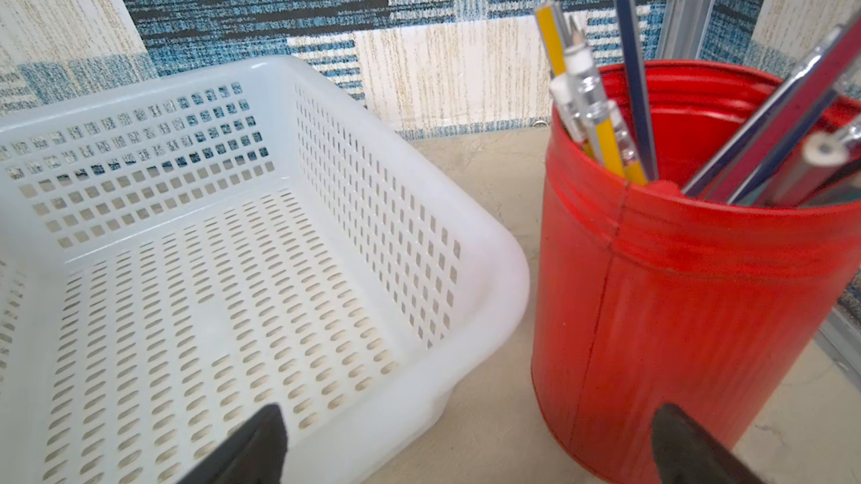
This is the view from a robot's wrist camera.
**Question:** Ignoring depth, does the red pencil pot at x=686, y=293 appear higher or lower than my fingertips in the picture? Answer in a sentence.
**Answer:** The red pencil pot at x=686, y=293 is higher in the picture.

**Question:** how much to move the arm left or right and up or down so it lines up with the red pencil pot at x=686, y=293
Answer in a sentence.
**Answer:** Getting the TCP in line with the red pencil pot takes 6.3 cm right and 1.5 cm up.

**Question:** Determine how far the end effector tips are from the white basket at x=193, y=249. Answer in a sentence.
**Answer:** The gap between the jaw tips and the white basket is about 33.6 cm.

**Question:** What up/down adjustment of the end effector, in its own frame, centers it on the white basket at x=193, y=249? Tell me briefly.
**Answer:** Move 9.0 cm down.

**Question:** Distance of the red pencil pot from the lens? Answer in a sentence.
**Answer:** Seen from the camera, the red pencil pot lies at a depth of 11.6 cm.

